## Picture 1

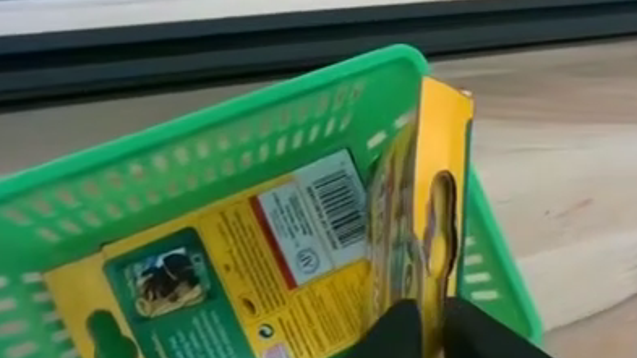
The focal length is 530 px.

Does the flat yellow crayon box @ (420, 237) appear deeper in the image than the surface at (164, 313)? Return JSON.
{"answer": false}
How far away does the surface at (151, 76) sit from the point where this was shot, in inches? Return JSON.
{"answer_in": 7.9}
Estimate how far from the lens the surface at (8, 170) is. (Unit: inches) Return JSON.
{"answer_in": 7.9}
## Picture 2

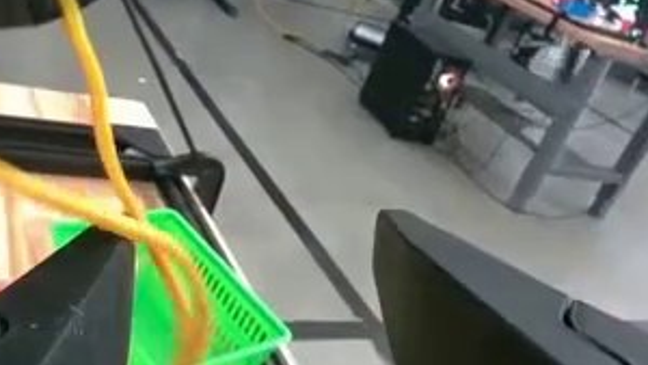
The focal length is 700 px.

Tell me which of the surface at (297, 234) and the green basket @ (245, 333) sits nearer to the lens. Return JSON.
{"answer": "green basket @ (245, 333)"}
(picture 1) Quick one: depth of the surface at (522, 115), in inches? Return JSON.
{"answer_in": 9.4}
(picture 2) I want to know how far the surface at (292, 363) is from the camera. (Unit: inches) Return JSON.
{"answer_in": 20.6}
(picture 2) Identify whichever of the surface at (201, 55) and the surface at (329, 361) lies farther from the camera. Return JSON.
{"answer": "surface at (201, 55)"}
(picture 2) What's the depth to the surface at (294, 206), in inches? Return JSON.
{"answer_in": 103.3}
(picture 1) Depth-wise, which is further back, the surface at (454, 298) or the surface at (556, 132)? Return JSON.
{"answer": "surface at (556, 132)"}
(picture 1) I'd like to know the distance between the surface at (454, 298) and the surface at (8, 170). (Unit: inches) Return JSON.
{"answer_in": 6.7}
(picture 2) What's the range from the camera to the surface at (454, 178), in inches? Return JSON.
{"answer_in": 136.2}
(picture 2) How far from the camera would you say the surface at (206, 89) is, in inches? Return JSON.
{"answer_in": 129.1}
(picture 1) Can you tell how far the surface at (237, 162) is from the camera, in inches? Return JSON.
{"answer_in": 7.1}
